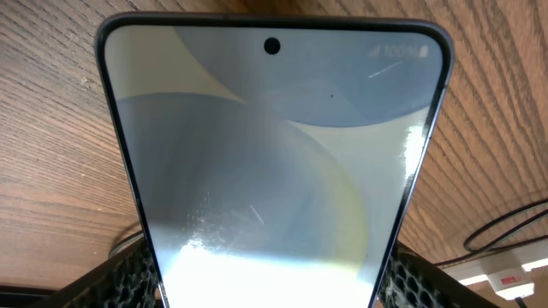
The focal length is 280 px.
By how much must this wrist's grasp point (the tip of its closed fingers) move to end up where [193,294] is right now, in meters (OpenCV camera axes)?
(-0.027, 0.015, 0.001)

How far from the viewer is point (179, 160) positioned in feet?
0.22

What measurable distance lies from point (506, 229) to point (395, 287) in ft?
1.20

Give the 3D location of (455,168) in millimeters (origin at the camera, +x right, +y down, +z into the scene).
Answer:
(138, 11, 211)

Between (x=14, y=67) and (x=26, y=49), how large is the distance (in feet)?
0.04

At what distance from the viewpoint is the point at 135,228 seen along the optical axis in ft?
0.72

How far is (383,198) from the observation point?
72mm

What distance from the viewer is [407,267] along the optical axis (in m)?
0.08

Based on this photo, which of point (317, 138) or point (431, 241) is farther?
point (431, 241)

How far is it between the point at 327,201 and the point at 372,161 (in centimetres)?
1.6

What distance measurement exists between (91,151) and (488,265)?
549 millimetres

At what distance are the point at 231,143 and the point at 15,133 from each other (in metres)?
0.13

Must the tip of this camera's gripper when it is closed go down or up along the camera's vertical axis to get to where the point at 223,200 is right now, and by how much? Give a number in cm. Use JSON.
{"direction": "up", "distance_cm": 2.2}

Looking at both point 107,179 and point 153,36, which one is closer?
point 153,36

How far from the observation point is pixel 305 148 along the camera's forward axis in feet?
0.22

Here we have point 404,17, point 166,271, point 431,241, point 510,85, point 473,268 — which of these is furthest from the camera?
point 473,268

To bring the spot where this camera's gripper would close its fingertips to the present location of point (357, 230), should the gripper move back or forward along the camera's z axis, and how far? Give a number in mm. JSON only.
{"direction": "back", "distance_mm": 17}

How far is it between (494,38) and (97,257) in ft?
1.08

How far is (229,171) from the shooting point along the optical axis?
6.9cm

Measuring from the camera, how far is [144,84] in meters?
0.06

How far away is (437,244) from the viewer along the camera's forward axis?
35.6 cm

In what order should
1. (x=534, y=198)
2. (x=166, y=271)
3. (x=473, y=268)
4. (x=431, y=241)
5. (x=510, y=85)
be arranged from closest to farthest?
(x=166, y=271) < (x=510, y=85) < (x=534, y=198) < (x=431, y=241) < (x=473, y=268)

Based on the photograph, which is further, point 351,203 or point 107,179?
point 107,179

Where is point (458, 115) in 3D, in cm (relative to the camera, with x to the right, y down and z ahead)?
(10.8, -2.3, 16.2)

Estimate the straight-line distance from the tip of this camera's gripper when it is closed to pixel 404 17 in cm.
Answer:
10.5

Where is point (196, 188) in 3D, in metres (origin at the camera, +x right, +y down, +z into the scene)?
(-0.020, 0.009, 0.072)

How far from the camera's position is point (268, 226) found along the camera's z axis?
0.257ft
